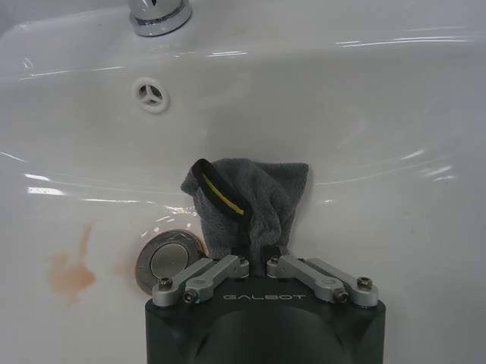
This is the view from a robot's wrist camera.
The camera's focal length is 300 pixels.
Measured across, the drain seen at 150,96 comes to three centimetres.
Straight-line distance, the drain seen at 150,96 to the towel seen at 247,199: eleven centimetres.
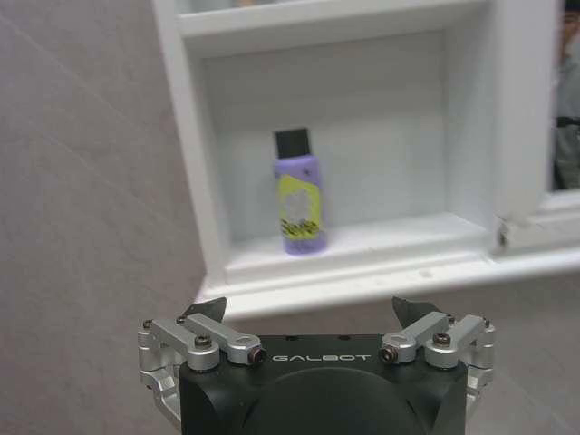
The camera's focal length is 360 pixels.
Measured across, the purple bottle seen at 296,165 comes to four centimetres.
Straight-line distance, the black cap seen at 293,142 to the purple bottle seen at 296,165: two centimetres.
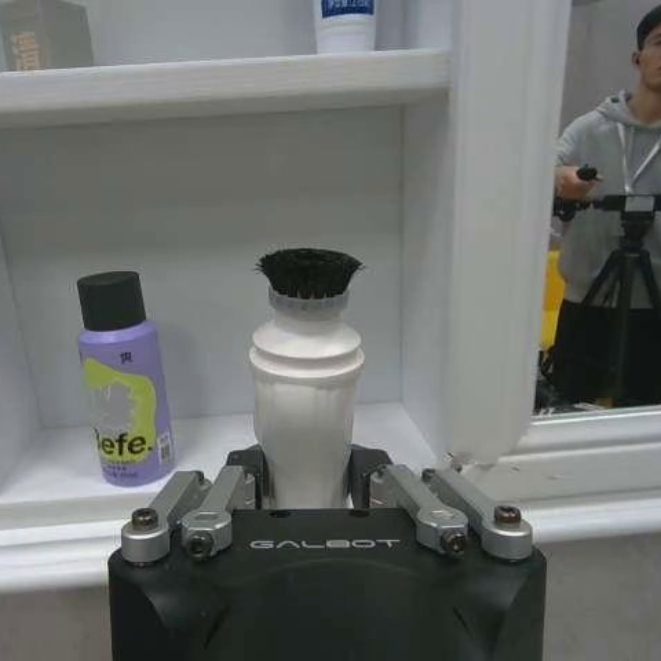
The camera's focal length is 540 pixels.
Straight-line distance, the black cap seen at 113,306 to the purple bottle seen at 119,347: two centimetres.
